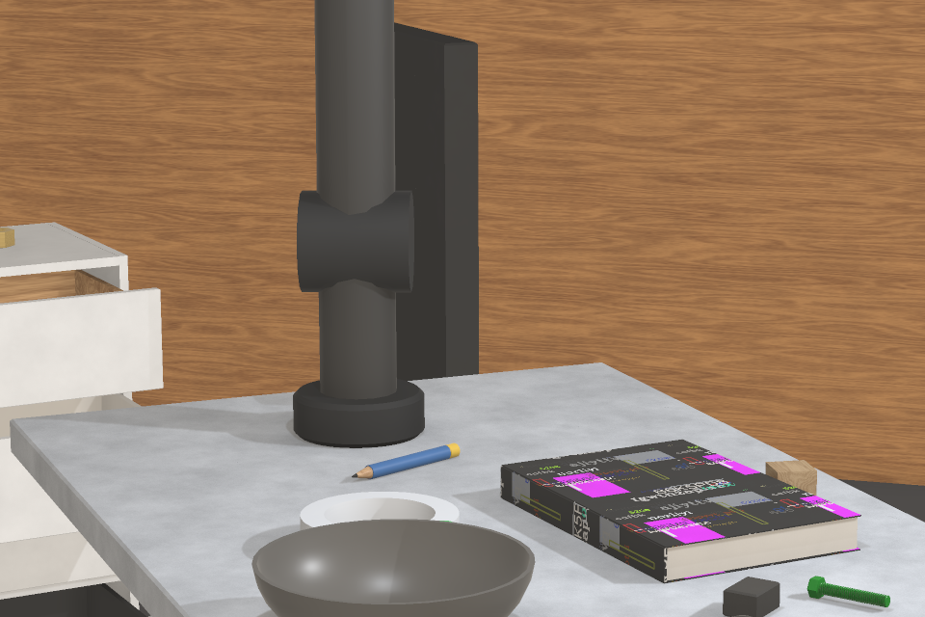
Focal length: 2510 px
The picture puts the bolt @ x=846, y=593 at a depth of 1.59 meters.
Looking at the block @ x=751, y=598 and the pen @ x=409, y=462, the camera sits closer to the block.
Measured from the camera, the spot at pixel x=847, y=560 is 1.68 meters away.
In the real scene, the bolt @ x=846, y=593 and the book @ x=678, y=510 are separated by 0.16 meters, point to point.
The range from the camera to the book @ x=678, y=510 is 1.71 meters.
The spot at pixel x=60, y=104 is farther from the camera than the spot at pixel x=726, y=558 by 3.41 meters.
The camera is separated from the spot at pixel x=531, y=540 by 1.72 meters.
